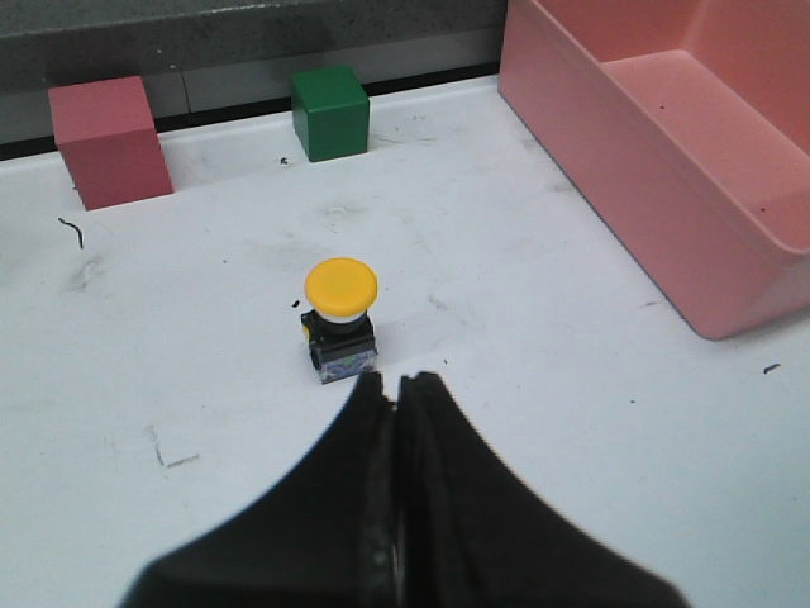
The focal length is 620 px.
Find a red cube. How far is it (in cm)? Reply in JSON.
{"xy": [105, 136], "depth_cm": 39.1}
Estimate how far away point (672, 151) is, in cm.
37.7
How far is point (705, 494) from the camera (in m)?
0.34
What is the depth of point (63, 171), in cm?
45.2
